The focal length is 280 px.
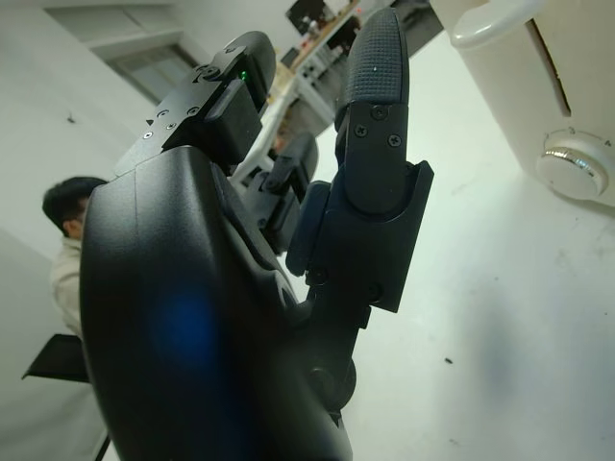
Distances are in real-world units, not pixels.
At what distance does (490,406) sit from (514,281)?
65 mm

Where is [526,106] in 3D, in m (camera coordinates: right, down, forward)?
(0.101, -0.052, 0.125)

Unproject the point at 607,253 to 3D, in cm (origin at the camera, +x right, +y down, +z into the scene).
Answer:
(14.2, 1.4, 12.8)

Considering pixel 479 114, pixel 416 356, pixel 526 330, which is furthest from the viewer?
pixel 479 114

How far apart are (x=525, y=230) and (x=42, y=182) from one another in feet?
7.992

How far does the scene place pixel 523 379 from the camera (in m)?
0.126

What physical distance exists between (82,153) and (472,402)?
2.672 metres

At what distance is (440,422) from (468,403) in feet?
0.055

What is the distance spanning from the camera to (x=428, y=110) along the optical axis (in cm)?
33.8

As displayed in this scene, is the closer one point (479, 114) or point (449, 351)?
point (449, 351)

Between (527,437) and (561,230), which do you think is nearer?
(527,437)

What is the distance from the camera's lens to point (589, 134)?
0.110 metres

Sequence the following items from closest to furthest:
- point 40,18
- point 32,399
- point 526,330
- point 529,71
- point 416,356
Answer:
point 529,71, point 526,330, point 416,356, point 32,399, point 40,18

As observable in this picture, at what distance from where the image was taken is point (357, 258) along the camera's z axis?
74mm

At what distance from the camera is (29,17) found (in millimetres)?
2183

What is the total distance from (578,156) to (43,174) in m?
2.496

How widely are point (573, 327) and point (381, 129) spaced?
0.433 ft

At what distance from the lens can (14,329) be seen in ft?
4.653

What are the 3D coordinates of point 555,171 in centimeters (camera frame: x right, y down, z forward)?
(11.3, -2.3, 12.5)

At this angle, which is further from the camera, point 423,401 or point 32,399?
point 32,399

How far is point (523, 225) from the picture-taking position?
168 millimetres

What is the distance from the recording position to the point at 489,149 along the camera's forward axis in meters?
0.225

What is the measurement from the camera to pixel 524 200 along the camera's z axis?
0.579ft
